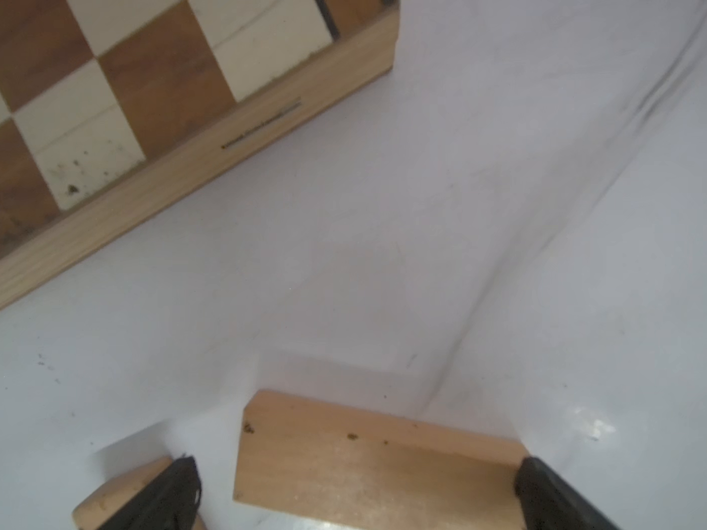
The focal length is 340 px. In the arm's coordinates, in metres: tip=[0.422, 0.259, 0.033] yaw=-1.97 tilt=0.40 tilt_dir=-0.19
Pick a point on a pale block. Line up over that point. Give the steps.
Pale block: pixel (379, 486)
Going straight down, the gripper lands at: (357, 470)
Gap right in the image ≈ 0.007 m
Gap up in the image ≈ -0.005 m
Image right, in the arm's axes = (cos(yaw), sin(yaw)) = (cos(-1.97), sin(-1.97)) = (-0.389, -0.921)
Image up, in the arm's axes = (-sin(yaw), cos(yaw)) = (0.921, -0.389)
Move = gap right × image right + gap up × image up = 0.007 × (-0.389, -0.921) + (-0.005) × (0.921, -0.389) = (-0.007, -0.005) m
Goal = tip + move = (0.422, 0.259) + (-0.007, -0.005) = (0.415, 0.254) m
Length of the move = √((-0.007)² + (-0.005)²) = 0.009 m
Lined up to begin with (within 0.02 m)? 0.009 < 0.02, so yes
